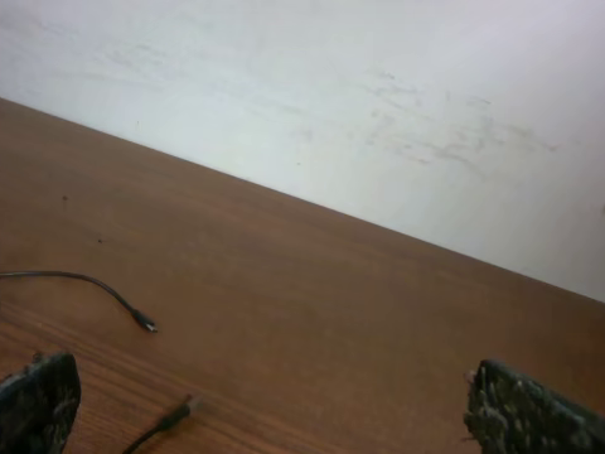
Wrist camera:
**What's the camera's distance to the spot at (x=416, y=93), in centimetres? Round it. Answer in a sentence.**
The distance from the camera to the spot at (x=416, y=93) is 55cm.

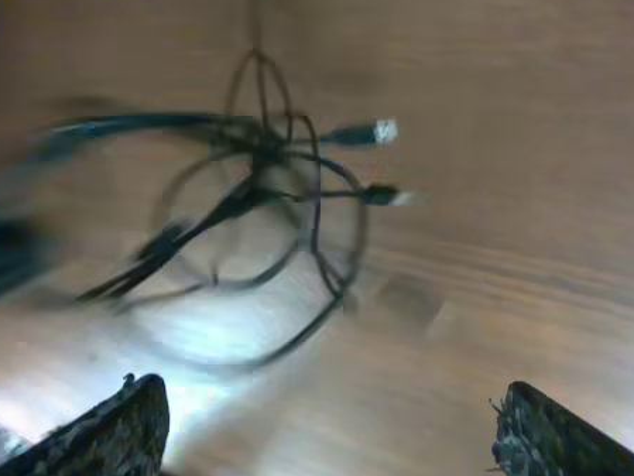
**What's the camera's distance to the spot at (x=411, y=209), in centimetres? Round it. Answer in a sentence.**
The distance from the camera to the spot at (x=411, y=209) is 37cm.

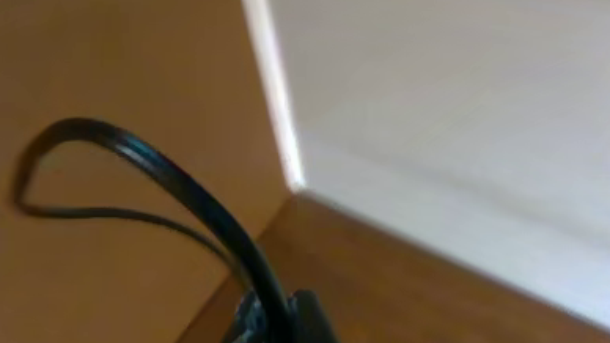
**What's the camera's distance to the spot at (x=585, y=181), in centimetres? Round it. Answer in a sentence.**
The distance from the camera to the spot at (x=585, y=181) is 43cm.

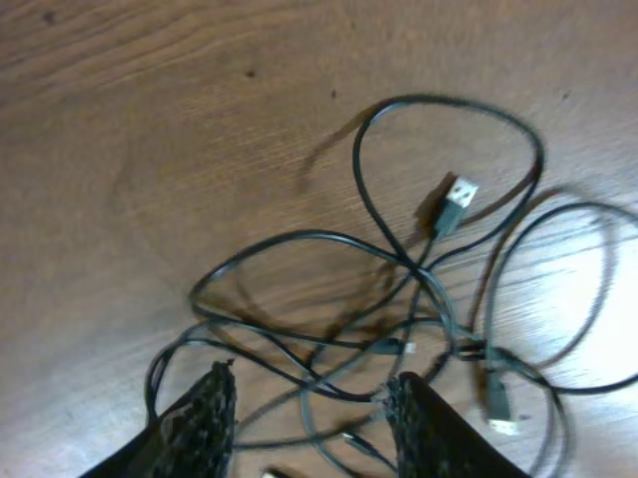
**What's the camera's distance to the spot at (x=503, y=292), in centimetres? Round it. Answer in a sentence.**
The distance from the camera to the spot at (x=503, y=292) is 25cm.

